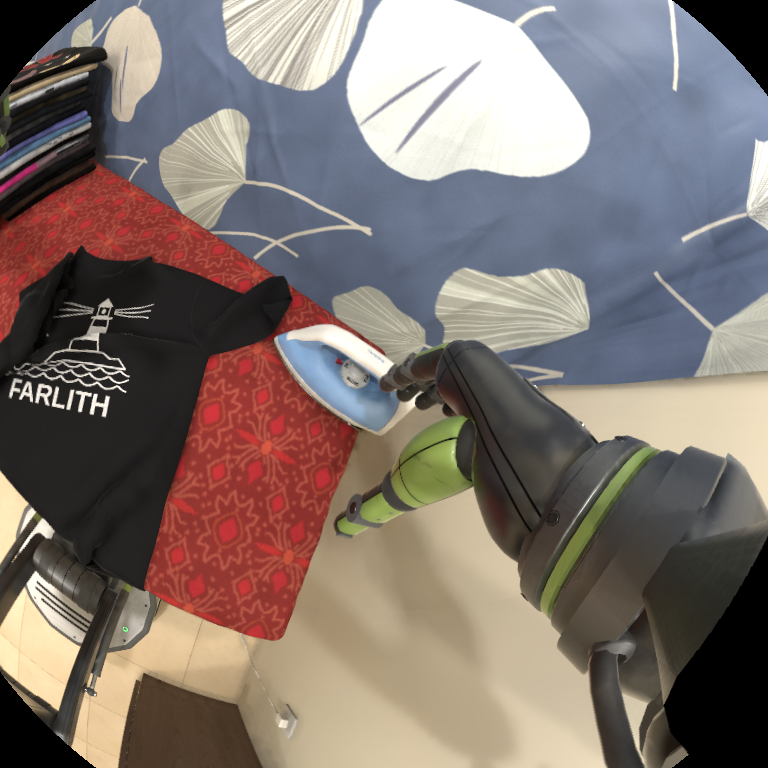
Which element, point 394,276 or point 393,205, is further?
point 394,276

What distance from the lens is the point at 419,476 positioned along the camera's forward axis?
104mm

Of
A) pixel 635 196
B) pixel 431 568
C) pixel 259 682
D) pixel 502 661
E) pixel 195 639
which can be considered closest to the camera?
pixel 502 661

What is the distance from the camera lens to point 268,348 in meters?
0.454

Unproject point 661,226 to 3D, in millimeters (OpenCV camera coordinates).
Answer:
(451, -256, 262)

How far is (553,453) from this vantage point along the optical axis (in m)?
0.066

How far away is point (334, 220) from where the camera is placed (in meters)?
0.448

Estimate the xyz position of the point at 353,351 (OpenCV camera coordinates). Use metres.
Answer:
(-0.043, -0.046, 0.405)

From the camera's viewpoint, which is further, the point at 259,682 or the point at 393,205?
the point at 259,682

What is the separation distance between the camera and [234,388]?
396mm

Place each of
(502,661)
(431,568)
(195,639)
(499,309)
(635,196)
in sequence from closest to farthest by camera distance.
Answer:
(502,661), (635,196), (431,568), (499,309), (195,639)

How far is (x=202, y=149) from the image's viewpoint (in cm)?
35.1

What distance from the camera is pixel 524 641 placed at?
0.753 ft

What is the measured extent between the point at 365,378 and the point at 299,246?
0.972 ft

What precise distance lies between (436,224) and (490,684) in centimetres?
68.3

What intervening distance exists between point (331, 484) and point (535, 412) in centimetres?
40.0

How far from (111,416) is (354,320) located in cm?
51.1

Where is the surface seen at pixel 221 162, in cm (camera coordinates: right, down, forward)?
(-31.2, -42.6, 37.8)

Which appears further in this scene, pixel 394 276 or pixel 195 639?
pixel 195 639

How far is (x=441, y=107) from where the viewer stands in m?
0.261

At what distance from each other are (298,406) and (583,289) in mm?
537

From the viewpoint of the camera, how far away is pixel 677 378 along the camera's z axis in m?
0.245

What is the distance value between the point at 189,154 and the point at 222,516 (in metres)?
0.671
